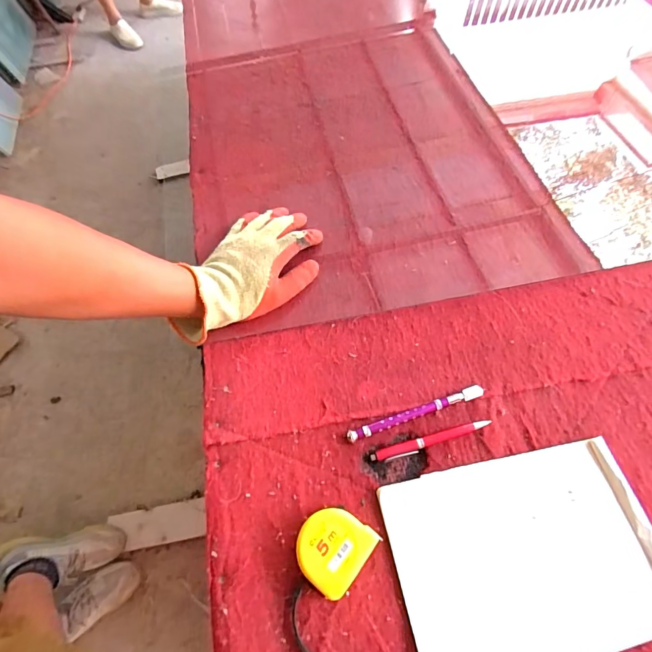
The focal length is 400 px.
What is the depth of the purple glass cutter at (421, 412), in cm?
45.7
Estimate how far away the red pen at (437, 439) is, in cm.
44.5
